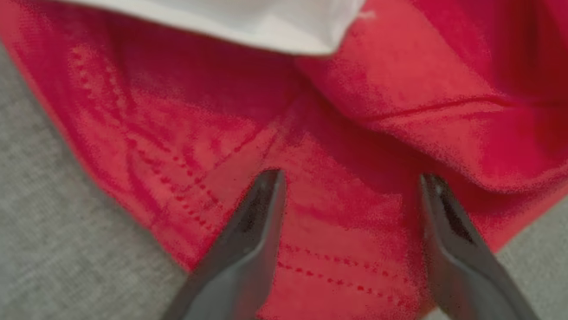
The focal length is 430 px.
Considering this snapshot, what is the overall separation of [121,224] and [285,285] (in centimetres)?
3.6

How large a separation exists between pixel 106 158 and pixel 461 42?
0.086 meters

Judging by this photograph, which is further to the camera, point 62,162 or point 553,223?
point 553,223

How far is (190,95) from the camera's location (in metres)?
0.101

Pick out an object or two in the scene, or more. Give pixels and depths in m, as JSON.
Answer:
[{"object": "red hem", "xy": [338, 255], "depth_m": 0.099}]

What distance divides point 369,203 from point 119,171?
0.186ft

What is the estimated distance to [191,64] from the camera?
0.331 ft

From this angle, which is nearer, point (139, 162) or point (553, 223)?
point (139, 162)

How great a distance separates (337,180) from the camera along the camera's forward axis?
105 mm

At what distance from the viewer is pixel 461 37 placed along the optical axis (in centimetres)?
10.2

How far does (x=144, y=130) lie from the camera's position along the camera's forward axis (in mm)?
95

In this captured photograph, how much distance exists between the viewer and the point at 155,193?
9.0 cm

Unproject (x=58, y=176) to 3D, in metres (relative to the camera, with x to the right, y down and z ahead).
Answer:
(-0.043, 0.003, 0.087)

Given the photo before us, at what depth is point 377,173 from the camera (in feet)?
0.347

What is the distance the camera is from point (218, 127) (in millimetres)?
101

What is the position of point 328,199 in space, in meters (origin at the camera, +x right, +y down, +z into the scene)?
(0.011, 0.010, 0.104)

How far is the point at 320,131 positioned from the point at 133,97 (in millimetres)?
44
